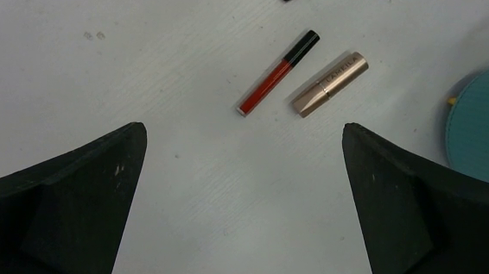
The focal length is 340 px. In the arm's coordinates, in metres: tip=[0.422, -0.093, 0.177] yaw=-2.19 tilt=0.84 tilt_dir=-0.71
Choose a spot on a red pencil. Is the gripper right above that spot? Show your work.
Red pencil: at (280, 72)
Spot straight below the gripper: (233, 101)
Gap right in the picture: about 0.043 m
Gap up in the picture: about 0.027 m
Picture right, in the arm's axes = (cos(yaw), sin(yaw)) = (cos(-2.19), sin(-2.19)) = (-0.580, -0.814)
Picture up, in the arm's axes = (-sin(yaw), cos(yaw)) = (0.814, -0.580)
Move = gap right * picture right + gap up * picture up = 0.043 * (-0.580, -0.814) + 0.027 * (0.814, -0.580) = (-0.003, -0.051) m
New position = tip + move = (0.422, -0.093) + (-0.003, -0.051) = (0.419, -0.144) m
Distance to move = sqrt((-0.003)^2 + (-0.051)^2) = 0.051 m
Lined up (within 0.02 m)? 0.051 >= 0.02, so no
